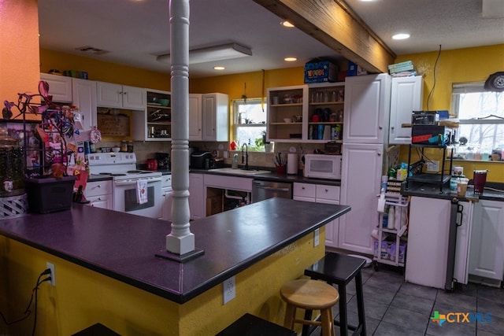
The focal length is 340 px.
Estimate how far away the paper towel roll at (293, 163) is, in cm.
473.8
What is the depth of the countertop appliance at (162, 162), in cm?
547.3
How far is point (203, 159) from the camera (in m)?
5.47
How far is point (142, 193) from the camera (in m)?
4.50
